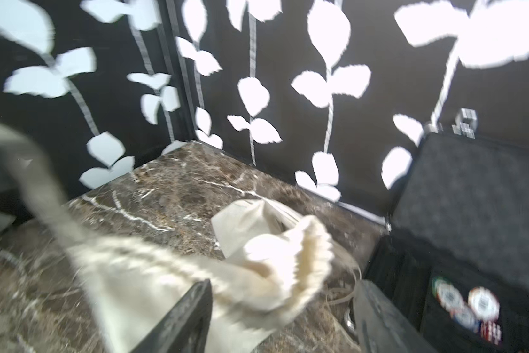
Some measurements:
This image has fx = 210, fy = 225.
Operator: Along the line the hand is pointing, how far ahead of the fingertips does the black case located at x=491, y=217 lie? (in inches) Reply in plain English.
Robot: Depth-wise, along the approach, the black case located at x=491, y=217 lies in front of the fingers by 8.6 in.
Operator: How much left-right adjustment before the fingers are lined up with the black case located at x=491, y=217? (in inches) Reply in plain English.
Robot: With respect to the gripper tips, the lateral displacement of the black case located at x=491, y=217 is 13.5 in to the right.
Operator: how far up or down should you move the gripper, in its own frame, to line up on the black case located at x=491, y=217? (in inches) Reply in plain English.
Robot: The up/down offset of the black case located at x=491, y=217 from the tool axis, in gripper coordinates, is 5.4 in down.
